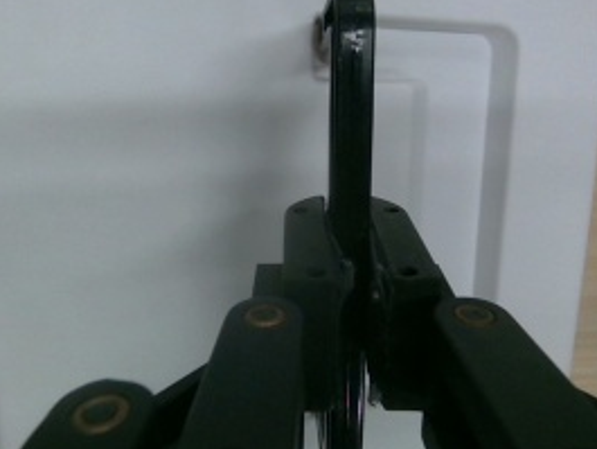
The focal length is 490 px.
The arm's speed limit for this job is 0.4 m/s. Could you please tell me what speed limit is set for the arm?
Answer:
0.4 m/s
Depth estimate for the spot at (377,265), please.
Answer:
87 millimetres.
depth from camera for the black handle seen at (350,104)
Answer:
88 millimetres.
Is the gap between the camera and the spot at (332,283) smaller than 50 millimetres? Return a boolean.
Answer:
False
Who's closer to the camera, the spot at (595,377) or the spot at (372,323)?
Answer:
The spot at (372,323).
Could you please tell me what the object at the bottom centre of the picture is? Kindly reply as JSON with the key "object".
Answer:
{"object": "robot gripper"}
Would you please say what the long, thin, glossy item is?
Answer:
It is a black bar that looks like a handle.
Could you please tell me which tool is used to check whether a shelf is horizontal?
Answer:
A spirit level
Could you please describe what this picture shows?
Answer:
A black two-fingered gripper is closed around a glossy black bar in front of a white surface with a grooved outline.
